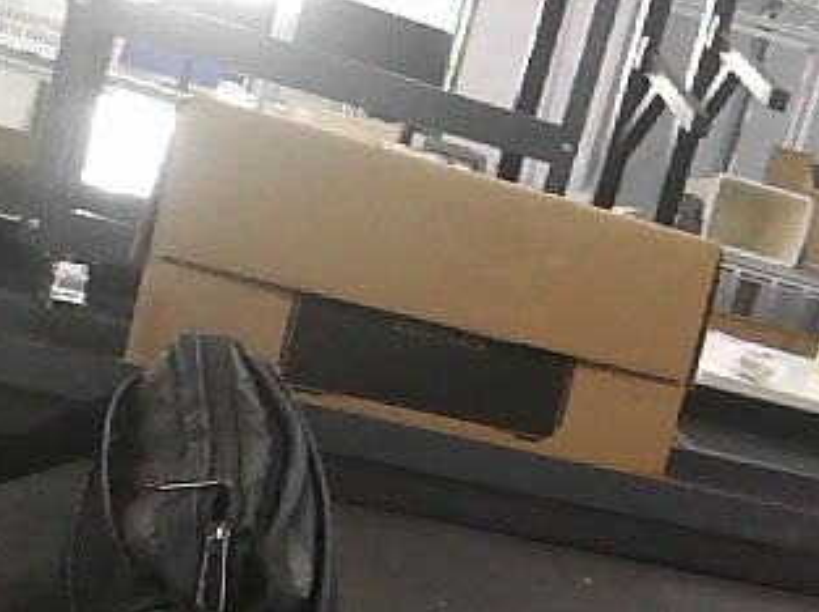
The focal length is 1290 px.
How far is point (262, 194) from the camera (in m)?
1.060
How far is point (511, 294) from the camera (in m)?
1.138
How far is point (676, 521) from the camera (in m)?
1.194
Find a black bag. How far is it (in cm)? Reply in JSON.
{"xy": [200, 574], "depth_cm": 58.3}
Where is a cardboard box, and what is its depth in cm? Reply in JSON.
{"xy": [419, 286], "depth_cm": 111.4}
